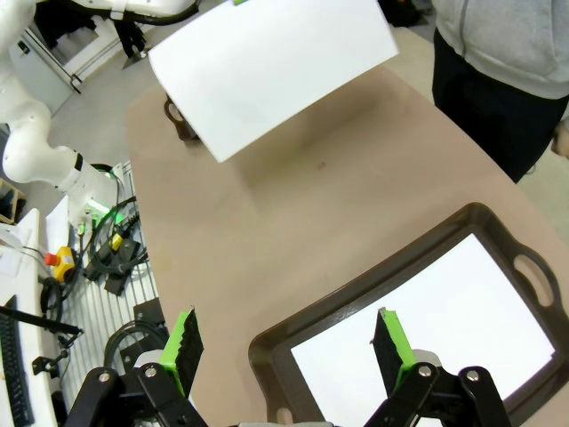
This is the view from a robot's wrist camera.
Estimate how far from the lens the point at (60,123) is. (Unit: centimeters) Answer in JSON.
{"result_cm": 303.6}
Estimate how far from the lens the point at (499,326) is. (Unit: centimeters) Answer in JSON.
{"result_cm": 33.5}
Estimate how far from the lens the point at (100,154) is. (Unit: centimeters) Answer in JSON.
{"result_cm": 234.4}
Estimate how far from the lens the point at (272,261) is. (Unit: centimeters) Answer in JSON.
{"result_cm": 48.4}
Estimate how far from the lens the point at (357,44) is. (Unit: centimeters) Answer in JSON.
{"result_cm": 36.8}
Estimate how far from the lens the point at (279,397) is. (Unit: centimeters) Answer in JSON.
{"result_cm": 37.7}
